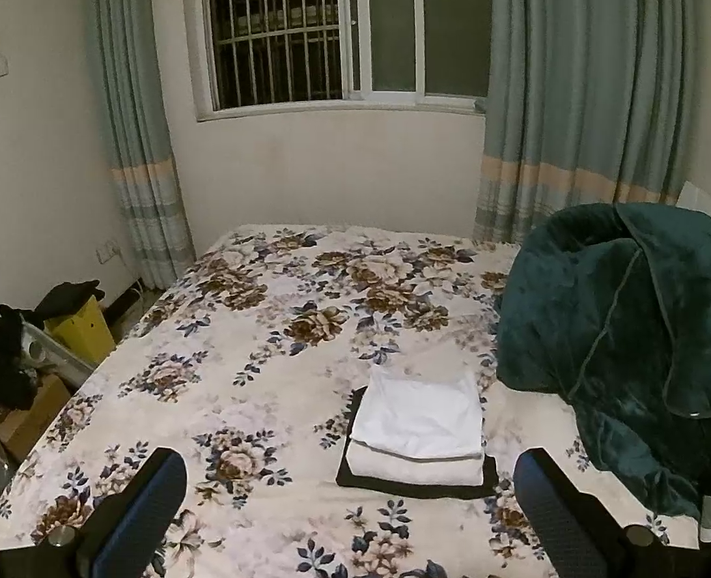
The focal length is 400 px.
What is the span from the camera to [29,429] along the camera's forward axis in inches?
37.42

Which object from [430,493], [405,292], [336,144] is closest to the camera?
[430,493]

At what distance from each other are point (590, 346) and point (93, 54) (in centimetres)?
202.0

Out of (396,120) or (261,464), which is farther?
(396,120)

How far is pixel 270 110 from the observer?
4.722ft

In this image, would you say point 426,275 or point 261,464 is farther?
point 426,275

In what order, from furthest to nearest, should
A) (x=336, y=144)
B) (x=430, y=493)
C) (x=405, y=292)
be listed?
1. (x=336, y=144)
2. (x=405, y=292)
3. (x=430, y=493)

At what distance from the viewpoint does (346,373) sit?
2.683 ft

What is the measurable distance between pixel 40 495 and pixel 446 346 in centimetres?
94.0

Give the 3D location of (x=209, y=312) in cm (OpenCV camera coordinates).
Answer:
(-38.7, 5.7, 101.2)

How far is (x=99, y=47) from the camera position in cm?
121.5

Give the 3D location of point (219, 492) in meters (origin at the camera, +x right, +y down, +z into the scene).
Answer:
(-0.227, 0.333, 0.572)

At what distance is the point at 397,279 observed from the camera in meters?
1.10

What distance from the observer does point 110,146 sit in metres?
1.47

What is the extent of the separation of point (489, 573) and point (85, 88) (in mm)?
2099

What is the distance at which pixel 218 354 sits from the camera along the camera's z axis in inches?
34.28

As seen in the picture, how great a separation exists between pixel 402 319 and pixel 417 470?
44.4 cm

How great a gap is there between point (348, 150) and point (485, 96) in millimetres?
549

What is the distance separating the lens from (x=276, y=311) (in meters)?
1.01

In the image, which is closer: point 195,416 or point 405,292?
point 195,416

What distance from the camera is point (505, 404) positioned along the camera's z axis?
2.409ft

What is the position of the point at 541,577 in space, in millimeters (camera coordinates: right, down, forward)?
(289, 426, 439)

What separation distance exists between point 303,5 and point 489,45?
746 mm
